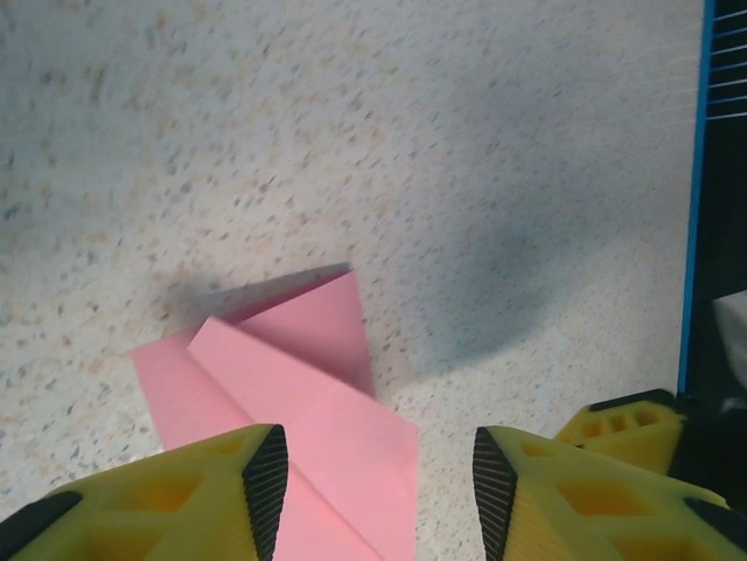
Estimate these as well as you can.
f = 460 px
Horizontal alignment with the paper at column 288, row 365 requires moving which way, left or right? left
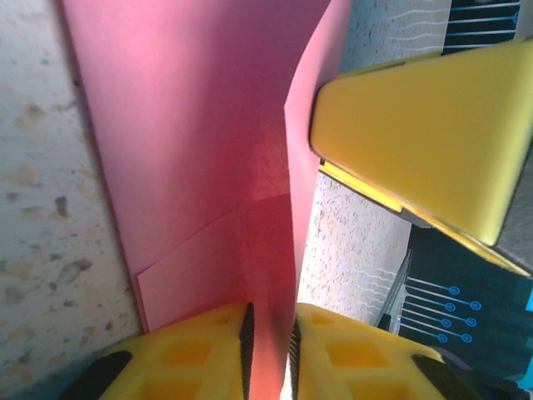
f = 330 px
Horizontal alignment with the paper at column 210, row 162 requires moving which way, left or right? left
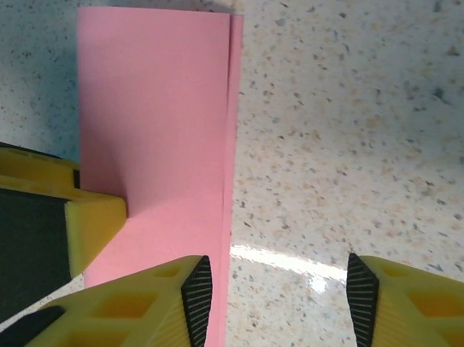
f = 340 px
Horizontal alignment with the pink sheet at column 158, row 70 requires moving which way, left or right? left
